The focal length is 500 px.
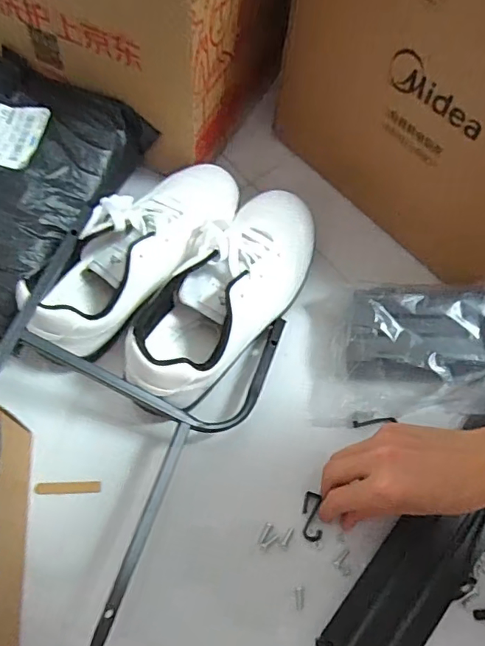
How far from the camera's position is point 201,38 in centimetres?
47.1

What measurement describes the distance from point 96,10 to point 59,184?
0.495 feet

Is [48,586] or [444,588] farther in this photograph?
[444,588]

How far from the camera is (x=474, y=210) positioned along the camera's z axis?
0.488m

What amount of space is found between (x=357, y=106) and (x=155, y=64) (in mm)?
197

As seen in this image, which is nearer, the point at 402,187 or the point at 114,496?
the point at 114,496

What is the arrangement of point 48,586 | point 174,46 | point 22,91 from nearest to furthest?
point 48,586, point 174,46, point 22,91

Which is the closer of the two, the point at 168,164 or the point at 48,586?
the point at 48,586

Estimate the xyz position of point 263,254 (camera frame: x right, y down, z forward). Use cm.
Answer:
(1.8, -6.1, 49.2)

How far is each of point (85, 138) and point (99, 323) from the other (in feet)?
0.680

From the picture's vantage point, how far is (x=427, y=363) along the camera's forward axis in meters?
0.461

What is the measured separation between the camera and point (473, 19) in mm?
409

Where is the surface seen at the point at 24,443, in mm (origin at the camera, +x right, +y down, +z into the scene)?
(-206, 115, 445)

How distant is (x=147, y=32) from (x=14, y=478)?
417 millimetres

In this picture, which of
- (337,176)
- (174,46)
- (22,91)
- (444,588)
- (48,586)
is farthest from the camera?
(337,176)

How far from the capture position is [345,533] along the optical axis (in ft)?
1.434

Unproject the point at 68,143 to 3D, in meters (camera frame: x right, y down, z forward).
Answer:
(-0.176, -0.177, 0.520)

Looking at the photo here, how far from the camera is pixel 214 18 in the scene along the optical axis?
47.4cm

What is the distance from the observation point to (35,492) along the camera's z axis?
42.9 centimetres

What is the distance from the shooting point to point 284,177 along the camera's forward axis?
0.612 meters

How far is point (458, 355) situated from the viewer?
46.6cm

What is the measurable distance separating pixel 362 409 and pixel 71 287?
1.017 ft

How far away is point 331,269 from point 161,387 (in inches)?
9.84
